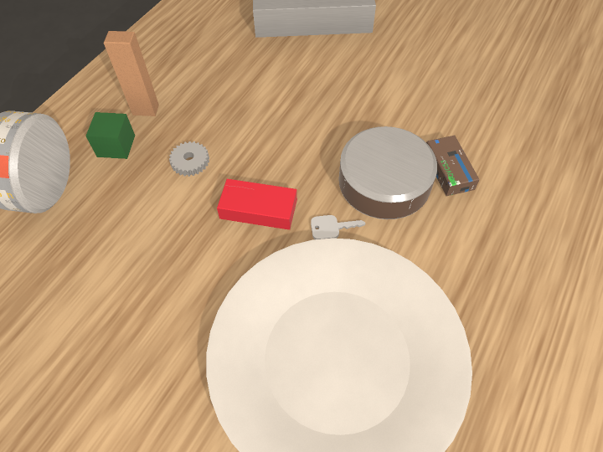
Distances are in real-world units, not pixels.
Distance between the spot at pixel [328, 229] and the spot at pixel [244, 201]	7.8 cm
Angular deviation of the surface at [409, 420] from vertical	68°
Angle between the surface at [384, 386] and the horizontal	0°
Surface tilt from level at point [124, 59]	90°
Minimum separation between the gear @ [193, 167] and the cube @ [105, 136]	4.3 cm
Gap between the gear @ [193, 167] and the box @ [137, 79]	5.4 cm
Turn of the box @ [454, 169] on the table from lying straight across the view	75°
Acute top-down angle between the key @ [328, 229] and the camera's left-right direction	7°
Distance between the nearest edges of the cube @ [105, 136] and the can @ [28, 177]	1.6 cm
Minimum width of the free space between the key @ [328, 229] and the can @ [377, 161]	0.7 cm
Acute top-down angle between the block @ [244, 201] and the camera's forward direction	78°
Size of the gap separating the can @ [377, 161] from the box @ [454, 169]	0.7 cm
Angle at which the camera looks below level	58°
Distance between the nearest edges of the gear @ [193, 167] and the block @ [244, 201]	3.5 cm
